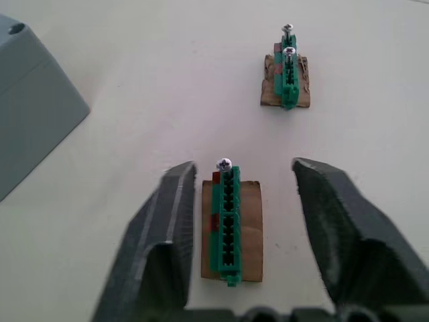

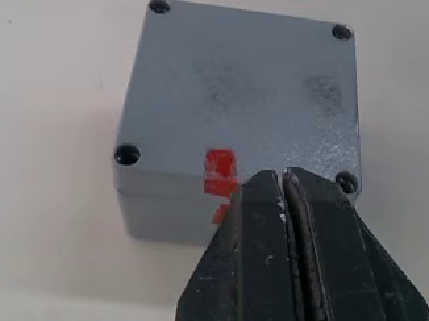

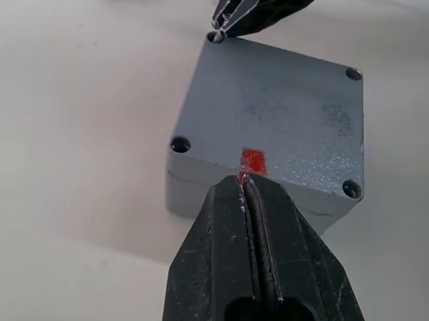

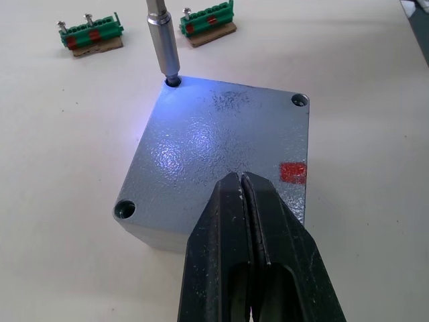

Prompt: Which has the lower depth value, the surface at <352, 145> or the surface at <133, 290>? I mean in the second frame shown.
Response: the surface at <352, 145>

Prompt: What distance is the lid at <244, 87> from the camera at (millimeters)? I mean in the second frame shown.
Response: 169 millimeters

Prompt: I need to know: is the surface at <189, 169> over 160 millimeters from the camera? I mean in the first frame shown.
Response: no

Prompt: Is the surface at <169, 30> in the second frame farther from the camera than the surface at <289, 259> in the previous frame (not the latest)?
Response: yes

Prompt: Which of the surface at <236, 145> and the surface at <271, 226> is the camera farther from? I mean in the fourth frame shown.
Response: the surface at <236, 145>

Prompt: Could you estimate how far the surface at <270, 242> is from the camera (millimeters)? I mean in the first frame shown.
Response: 116 millimeters

